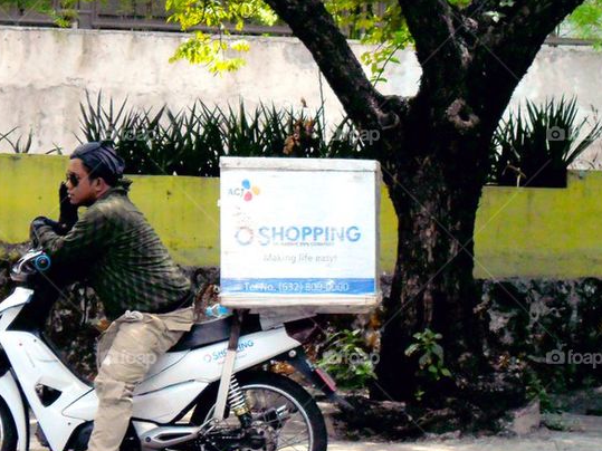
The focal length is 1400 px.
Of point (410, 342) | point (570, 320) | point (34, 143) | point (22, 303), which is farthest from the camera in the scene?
point (34, 143)

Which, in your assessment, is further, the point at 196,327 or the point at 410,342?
the point at 410,342

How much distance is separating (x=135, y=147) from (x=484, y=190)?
2.95m

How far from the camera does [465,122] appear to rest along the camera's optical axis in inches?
363

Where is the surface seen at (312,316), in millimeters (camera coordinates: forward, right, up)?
(7779, 62, -505)

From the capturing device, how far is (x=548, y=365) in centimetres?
1100

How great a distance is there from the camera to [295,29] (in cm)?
939

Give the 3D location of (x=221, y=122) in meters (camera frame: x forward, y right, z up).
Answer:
(12.50, -0.71, 0.92)

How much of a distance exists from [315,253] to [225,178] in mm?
689

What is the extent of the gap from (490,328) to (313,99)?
21.3 ft

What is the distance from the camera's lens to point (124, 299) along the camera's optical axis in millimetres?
7575

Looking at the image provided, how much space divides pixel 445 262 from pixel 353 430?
4.18ft

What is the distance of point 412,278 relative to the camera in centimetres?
937

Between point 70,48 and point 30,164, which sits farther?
point 70,48

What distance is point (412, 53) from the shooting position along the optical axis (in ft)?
55.7

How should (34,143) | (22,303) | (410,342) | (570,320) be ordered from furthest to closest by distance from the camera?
(34,143) → (570,320) → (410,342) → (22,303)

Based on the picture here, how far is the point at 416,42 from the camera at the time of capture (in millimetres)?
9545

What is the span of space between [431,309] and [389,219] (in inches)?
81.1

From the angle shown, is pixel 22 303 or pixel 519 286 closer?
pixel 22 303

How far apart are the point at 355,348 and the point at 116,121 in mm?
3274

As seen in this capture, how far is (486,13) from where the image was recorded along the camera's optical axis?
9.42 m

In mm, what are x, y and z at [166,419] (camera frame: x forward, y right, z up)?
(7561, -721, -1042)

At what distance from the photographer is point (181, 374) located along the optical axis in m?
7.59
